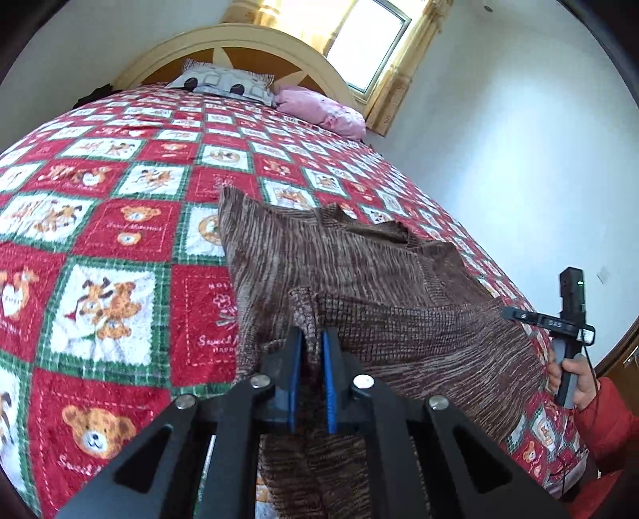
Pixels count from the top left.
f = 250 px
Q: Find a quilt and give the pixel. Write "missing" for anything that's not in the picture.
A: column 120, row 248
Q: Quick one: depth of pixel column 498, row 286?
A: about 46.9 cm
